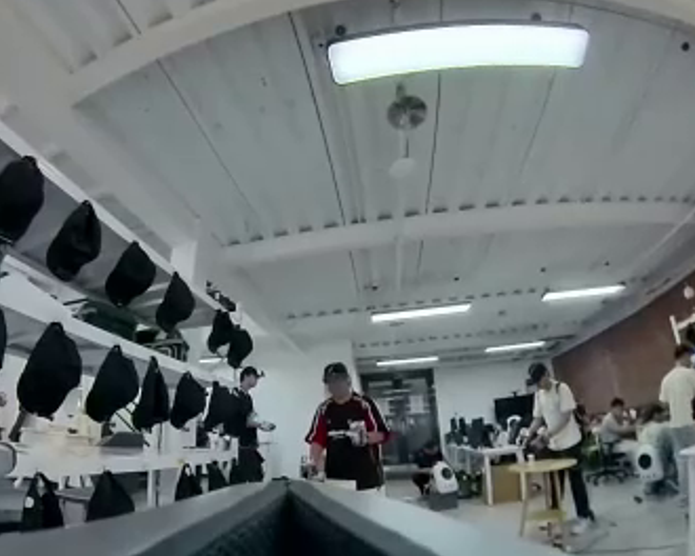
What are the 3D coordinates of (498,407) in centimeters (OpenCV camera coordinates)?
(255.0, 204.2, 486.7)

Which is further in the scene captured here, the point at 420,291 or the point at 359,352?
the point at 359,352

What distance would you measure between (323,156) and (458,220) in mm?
1304

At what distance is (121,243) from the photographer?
1047 mm

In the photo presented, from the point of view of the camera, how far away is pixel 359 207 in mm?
2690

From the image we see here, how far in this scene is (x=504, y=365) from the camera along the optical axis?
16.410 ft

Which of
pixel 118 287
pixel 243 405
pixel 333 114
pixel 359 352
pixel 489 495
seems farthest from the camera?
pixel 359 352

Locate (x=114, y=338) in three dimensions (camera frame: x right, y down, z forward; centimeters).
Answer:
(-78.1, 18.5, 87.9)

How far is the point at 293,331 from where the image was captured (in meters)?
4.700

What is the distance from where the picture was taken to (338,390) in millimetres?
2273

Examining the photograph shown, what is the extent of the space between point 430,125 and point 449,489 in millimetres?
4038

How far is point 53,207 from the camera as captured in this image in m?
0.798

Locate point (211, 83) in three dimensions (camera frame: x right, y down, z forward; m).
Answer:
(-0.701, -1.109, 1.556)

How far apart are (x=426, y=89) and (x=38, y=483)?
7.932 feet

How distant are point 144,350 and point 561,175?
123.35 inches

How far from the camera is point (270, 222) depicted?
2723 mm

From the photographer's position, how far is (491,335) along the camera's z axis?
4.970 metres

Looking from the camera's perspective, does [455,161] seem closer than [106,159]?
No

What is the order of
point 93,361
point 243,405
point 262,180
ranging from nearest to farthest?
point 93,361
point 243,405
point 262,180

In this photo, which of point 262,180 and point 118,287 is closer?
point 118,287

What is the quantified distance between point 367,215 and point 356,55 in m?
1.619

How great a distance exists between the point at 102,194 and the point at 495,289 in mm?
4581

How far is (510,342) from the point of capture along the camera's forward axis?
4.900 metres
